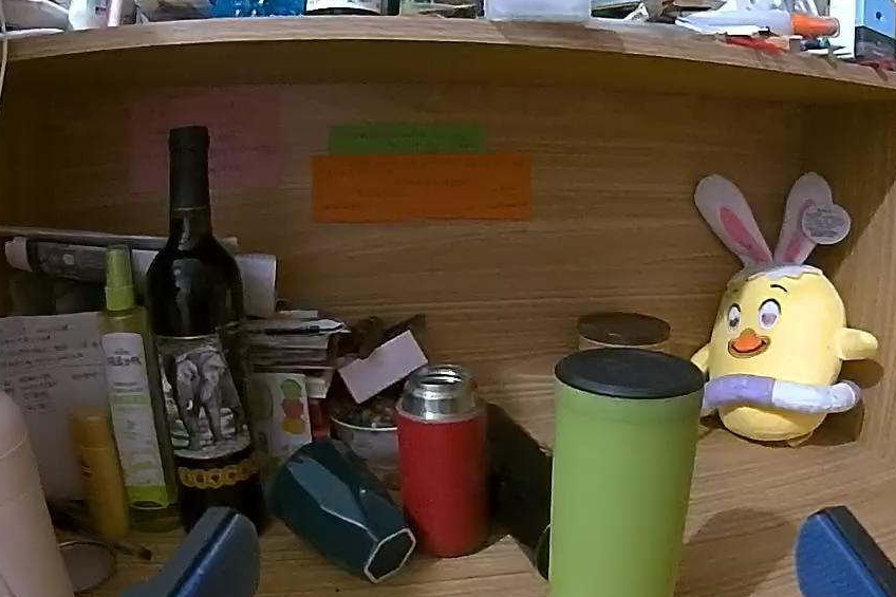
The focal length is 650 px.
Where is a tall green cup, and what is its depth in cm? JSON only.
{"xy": [615, 523], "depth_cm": 26.8}
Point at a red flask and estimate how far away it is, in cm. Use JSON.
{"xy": [441, 460], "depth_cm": 41.2}
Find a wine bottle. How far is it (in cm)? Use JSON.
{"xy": [197, 342], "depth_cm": 38.1}
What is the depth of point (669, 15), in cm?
40.4
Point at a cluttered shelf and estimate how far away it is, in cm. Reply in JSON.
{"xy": [423, 42], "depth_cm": 36.3}
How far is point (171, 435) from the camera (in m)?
0.397
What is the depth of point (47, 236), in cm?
37.5
